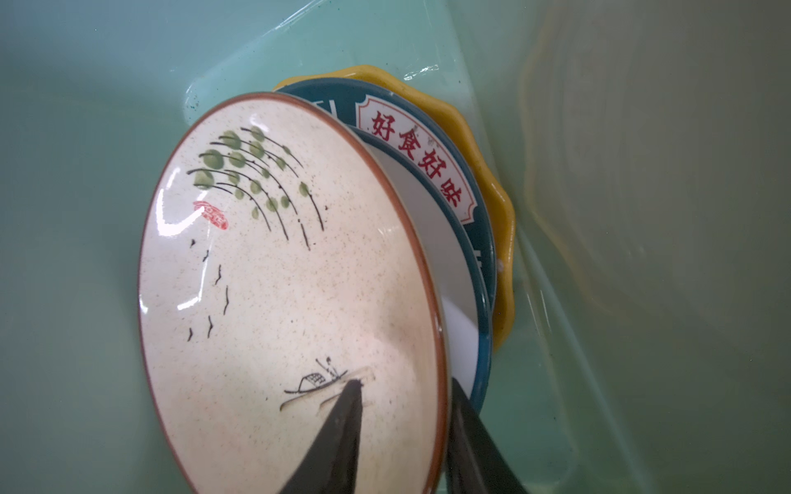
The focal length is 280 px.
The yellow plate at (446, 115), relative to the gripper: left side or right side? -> Right
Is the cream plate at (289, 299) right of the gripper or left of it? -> Left
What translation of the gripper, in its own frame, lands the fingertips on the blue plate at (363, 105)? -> 0.6 inches to the left, 3.2 inches up, 3.3 inches forward
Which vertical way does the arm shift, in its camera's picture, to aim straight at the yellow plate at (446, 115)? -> Up
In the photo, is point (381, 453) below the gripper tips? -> Yes
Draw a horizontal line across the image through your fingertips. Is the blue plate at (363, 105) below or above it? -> Above
